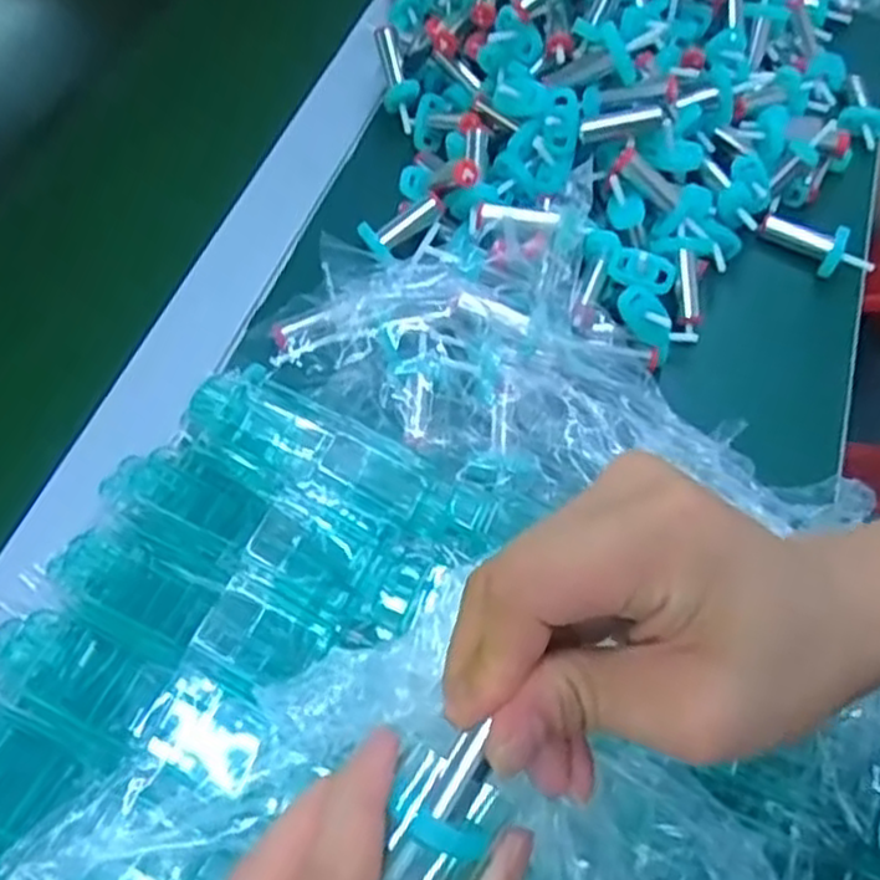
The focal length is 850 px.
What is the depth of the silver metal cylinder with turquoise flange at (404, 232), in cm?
44.7
